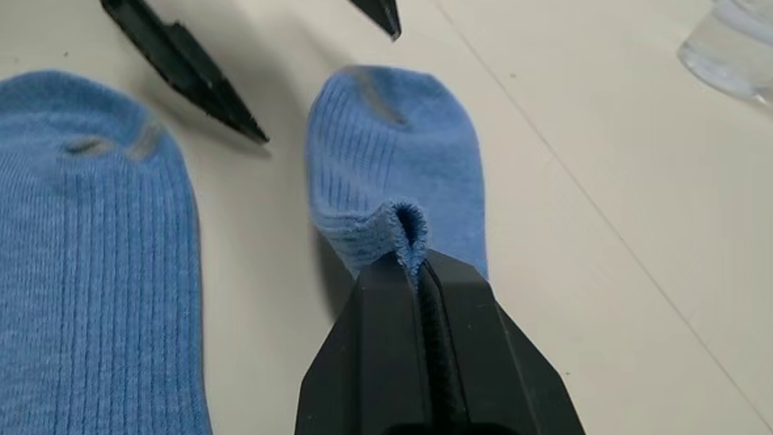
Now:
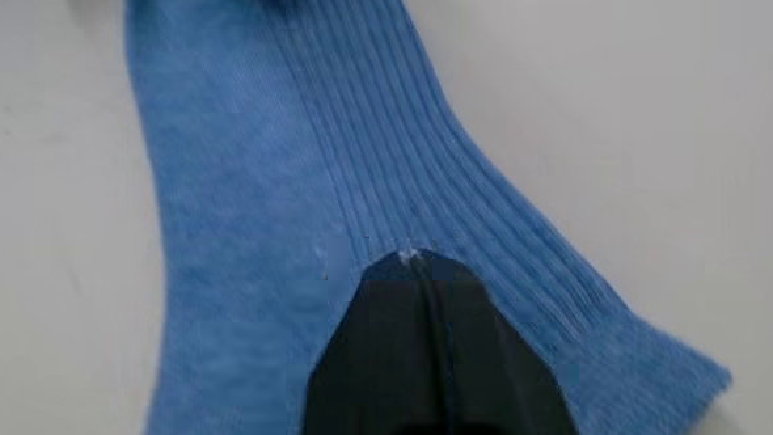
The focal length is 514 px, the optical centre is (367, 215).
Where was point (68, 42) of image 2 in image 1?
out of view
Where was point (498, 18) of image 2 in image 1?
[287, 247]
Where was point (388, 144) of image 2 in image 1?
[121, 373]
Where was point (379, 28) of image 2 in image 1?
[163, 238]
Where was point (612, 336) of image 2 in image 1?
out of view
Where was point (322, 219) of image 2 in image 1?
out of view
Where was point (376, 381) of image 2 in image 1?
on the gripper
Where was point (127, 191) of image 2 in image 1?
out of view
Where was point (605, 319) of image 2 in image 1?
out of view
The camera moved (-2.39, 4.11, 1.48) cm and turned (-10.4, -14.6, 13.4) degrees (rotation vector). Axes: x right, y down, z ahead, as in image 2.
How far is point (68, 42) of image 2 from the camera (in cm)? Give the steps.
Same point in image 1: out of view, so can't triangulate
Depth by eye ≈ 16.2 cm
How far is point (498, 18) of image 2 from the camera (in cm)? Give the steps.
Same point in image 1: (287, 247)
Lens distortion: small
Without the rotation = (287, 247) rotated by (10.4, 14.6, -13.4) degrees = (417, 156)
Shift in y = 156 - 18 = 138 px
Pixels from centre = 156 - 215 = -59 px
Depth = (focal length * move down - pixels from centre * move ahead) / shift = (514 * 4.11 - (-59) * 1.48) / 138 = (2112.54 - (-87.32)) / 138 = 2199.86 / 138 = 15.9 cm
